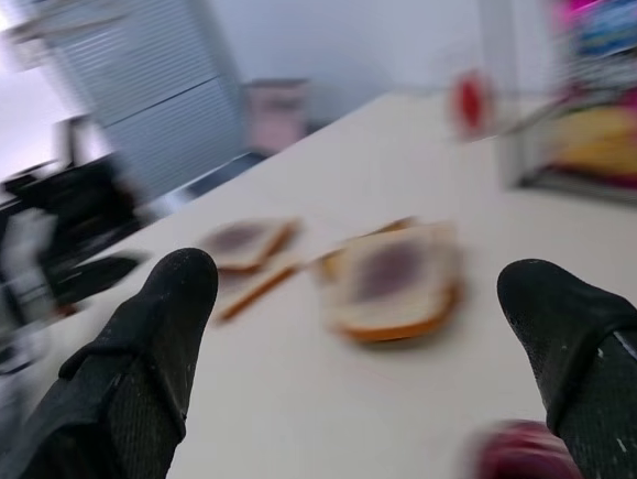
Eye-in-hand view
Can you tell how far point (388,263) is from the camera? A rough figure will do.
Its depth is about 39 centimetres.
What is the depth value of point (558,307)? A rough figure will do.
About 8 centimetres.
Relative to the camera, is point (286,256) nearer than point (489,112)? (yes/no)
Yes
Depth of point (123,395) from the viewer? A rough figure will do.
Its depth is about 6 centimetres.
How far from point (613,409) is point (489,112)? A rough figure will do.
Around 57 centimetres, point to point.
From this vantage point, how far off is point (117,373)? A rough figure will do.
I'd estimate 6 centimetres.
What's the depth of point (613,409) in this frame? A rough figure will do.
Somewhere near 6 centimetres.
